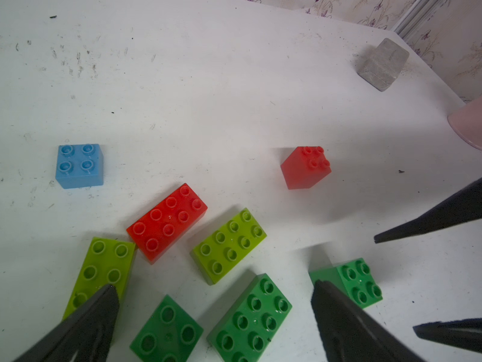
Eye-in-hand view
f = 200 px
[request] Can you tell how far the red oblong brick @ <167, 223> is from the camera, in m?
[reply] 0.171 meters.
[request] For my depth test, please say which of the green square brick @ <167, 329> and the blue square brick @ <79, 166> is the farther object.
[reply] The blue square brick.
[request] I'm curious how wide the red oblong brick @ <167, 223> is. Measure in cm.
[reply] 3.1 centimeters.
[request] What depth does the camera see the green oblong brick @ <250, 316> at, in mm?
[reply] 155 millimeters.
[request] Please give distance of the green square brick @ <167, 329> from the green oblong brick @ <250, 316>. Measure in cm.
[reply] 6.5 centimeters.
